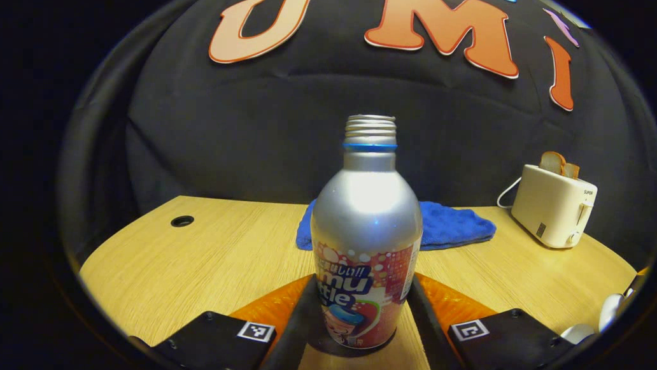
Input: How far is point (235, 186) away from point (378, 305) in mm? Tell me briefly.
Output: I get 420 millimetres.
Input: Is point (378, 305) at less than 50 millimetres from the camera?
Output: No
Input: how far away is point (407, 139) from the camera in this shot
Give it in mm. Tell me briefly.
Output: The camera is 366 millimetres from point (407, 139).
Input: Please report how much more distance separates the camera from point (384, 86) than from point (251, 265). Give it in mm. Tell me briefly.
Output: My estimate is 80 millimetres.
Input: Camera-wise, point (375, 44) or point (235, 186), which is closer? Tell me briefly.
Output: Looks like point (375, 44).
